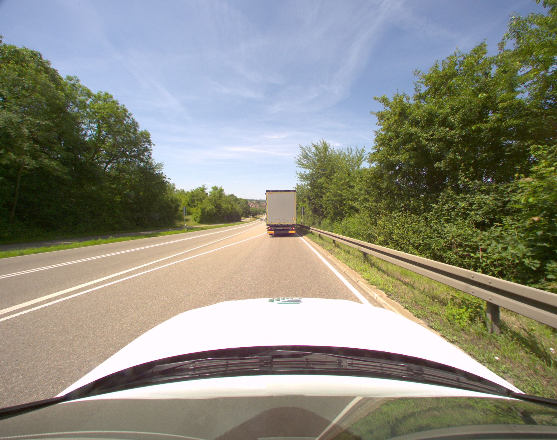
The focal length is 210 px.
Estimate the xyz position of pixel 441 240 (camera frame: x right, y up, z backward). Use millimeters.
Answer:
(4552, -616, -5977)

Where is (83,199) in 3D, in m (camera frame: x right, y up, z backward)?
(-21.92, 2.11, -22.93)

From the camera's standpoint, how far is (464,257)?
5.45 meters

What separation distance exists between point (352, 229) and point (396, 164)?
6271mm

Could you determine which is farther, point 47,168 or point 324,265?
point 47,168

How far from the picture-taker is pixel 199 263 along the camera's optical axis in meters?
7.45

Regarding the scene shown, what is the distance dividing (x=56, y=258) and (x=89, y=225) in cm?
1690

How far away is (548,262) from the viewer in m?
3.19

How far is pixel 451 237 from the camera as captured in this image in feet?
18.4

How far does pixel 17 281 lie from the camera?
550cm

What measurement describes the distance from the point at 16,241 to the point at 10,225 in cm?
174

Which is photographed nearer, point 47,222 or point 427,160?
point 427,160

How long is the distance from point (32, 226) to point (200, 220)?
38.0m

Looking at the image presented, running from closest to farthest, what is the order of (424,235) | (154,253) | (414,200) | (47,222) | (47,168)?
(424,235), (414,200), (154,253), (47,168), (47,222)

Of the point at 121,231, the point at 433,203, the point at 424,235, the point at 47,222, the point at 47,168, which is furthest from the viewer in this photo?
the point at 121,231

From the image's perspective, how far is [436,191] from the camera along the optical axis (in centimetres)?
730

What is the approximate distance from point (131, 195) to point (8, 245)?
61.3 feet

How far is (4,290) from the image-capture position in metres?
4.74

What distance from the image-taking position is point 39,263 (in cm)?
764

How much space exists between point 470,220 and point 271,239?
12.2 m

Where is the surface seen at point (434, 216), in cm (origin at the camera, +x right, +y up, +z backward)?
(490, 7, -672)

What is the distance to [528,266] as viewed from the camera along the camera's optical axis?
367cm

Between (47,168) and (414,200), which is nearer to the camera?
(414,200)
